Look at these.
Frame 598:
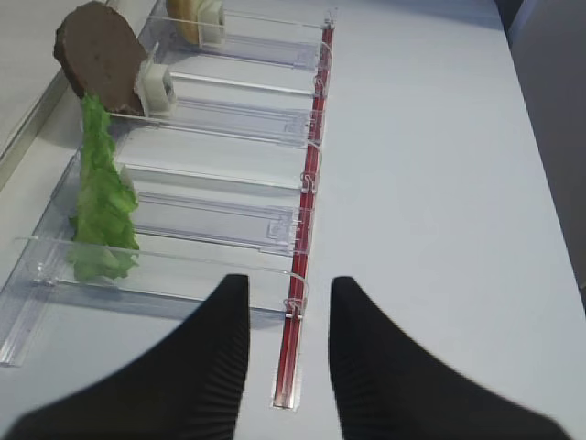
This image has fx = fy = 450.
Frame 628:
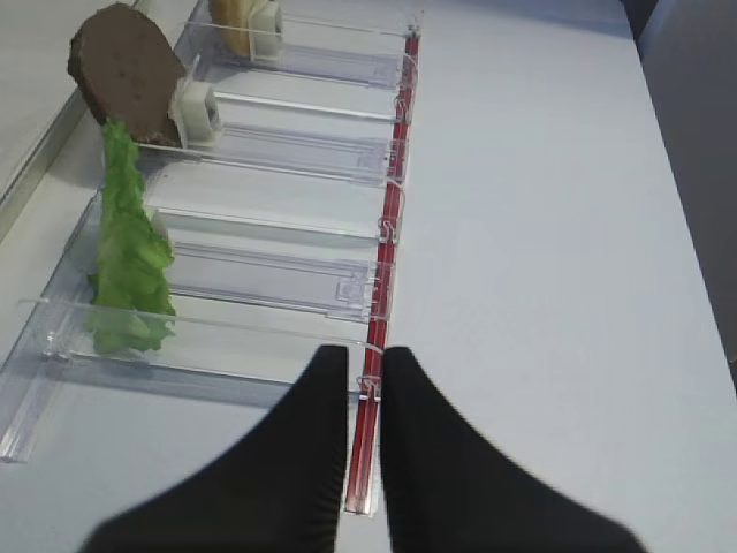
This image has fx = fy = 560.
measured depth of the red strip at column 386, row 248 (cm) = 35.4
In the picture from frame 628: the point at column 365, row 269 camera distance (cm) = 34.3
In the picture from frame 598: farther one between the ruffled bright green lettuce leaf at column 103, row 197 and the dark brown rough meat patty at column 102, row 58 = dark brown rough meat patty
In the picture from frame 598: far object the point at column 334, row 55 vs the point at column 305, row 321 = point at column 334, row 55
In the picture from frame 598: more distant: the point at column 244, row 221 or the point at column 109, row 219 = point at column 244, row 221
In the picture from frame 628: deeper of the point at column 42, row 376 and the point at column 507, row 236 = point at column 507, row 236
